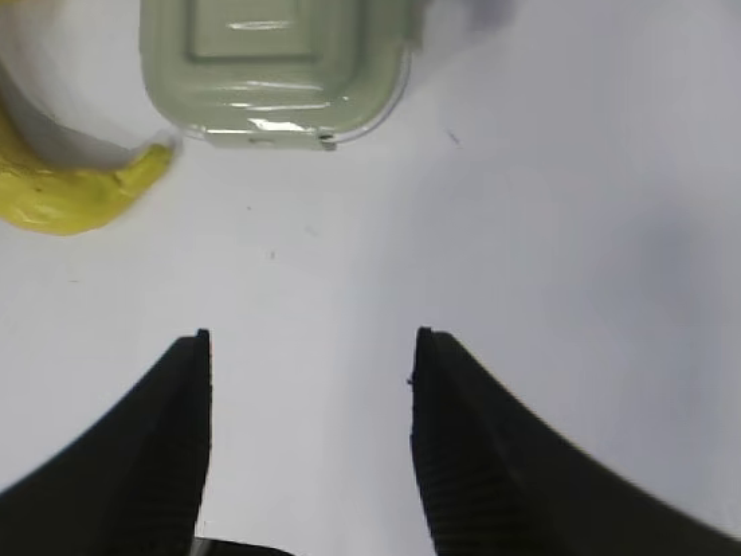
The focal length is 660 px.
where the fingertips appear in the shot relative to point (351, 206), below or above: below
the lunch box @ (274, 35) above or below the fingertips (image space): above
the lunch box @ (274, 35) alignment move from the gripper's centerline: left: 1 centimetre and up: 4 centimetres
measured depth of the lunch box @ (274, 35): 23 centimetres
